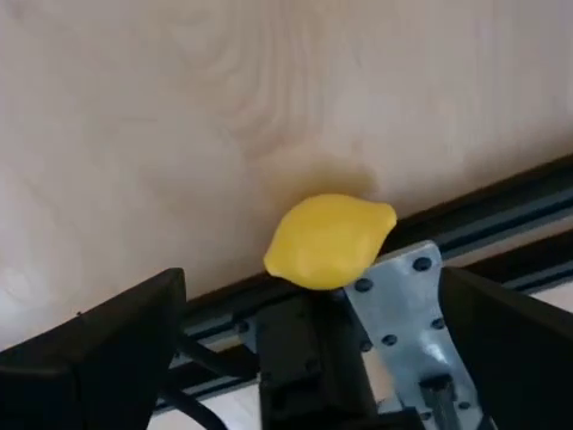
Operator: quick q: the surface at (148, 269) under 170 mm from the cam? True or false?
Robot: false
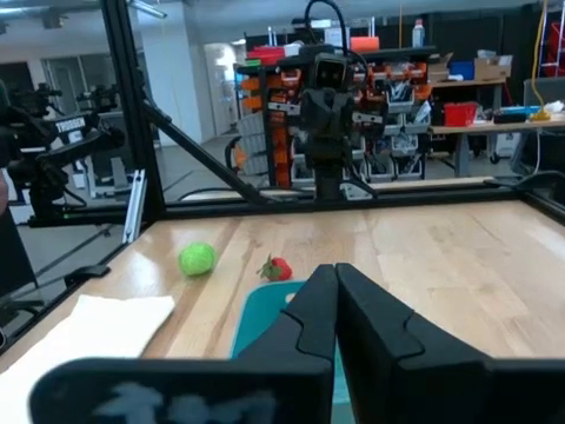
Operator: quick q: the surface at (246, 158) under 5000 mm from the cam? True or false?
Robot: true
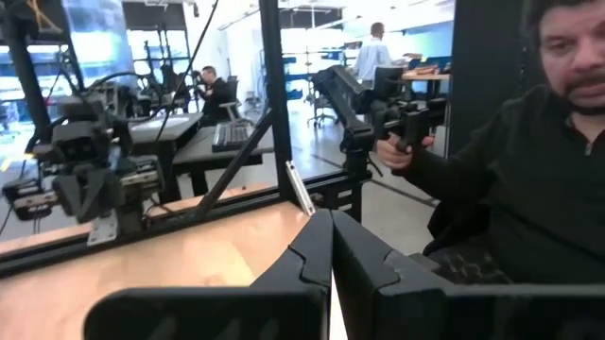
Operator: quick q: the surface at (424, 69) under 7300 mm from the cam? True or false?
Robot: true
